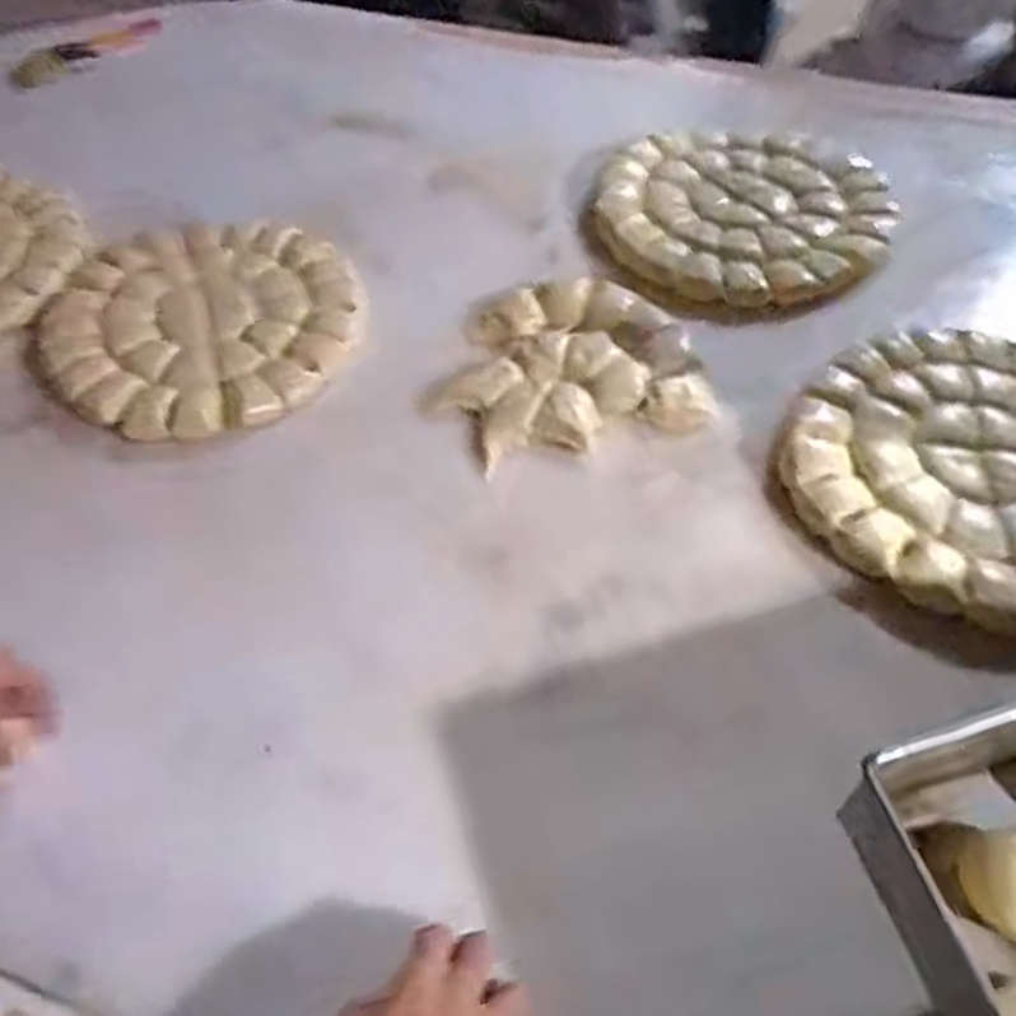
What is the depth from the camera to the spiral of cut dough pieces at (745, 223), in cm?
94.8
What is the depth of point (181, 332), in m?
0.850
